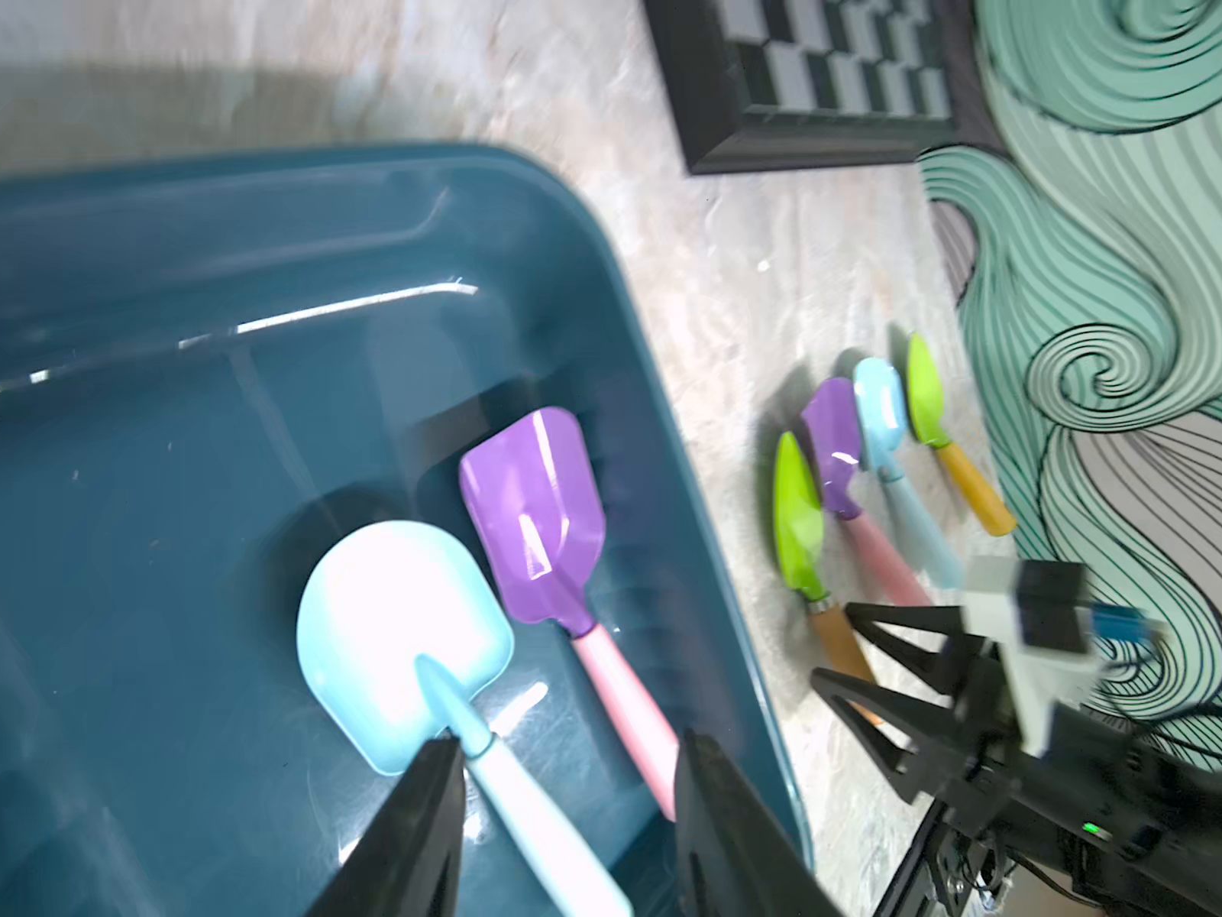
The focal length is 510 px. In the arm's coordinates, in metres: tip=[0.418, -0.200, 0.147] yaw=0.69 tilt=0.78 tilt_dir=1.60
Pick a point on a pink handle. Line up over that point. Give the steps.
Pink handle: pixel (644, 730)
Spot straight below the gripper: (405, 638)
Offset right in the image ≈ 0.116 m
Offset up in the image ≈ -0.053 m
Image right, in the arm's axes = (cos(yaw), sin(yaw)) = (cos(0.69), sin(0.69)) = (0.771, 0.637)
Image up, in the arm's axes = (-sin(yaw), cos(yaw)) = (-0.637, 0.771)
Move = offset right · image right + offset up · image up = 0.116 · (0.771, 0.637) + (-0.053) · (-0.637, 0.771) = (0.123, 0.033) m
Target = tip + move = (0.418, -0.200) + (0.123, 0.033) = (0.541, -0.167) m
Length of the move = √(0.123² + 0.033²) = 0.127 m
Lined up before the move (within 0.02 m)? 0.127 ≥ 0.02, so no
